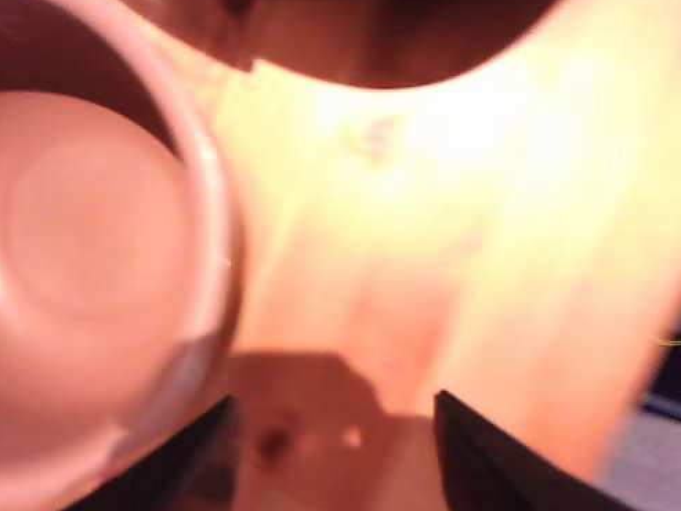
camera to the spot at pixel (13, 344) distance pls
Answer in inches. 11.0 inches
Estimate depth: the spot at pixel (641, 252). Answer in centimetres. 29.3 centimetres
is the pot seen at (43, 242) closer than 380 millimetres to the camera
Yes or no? yes
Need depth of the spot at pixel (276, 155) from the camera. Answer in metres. 0.301 metres
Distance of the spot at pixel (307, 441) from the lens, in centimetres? 30.3 centimetres
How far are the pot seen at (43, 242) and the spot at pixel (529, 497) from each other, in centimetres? 26.7 centimetres
